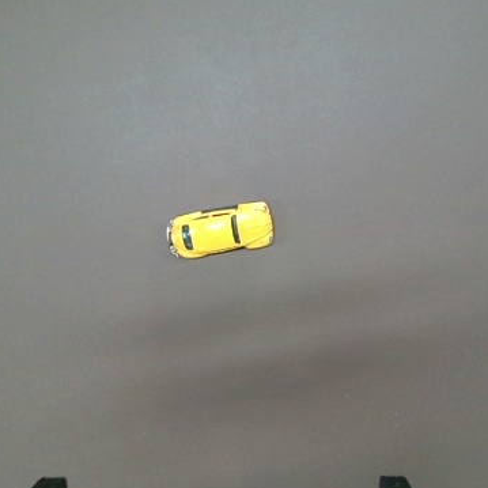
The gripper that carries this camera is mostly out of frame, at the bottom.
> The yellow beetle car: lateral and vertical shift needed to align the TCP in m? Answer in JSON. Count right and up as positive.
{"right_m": -0.047, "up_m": 0.083}
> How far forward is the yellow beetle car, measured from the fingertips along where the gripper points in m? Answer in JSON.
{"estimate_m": 0.375}
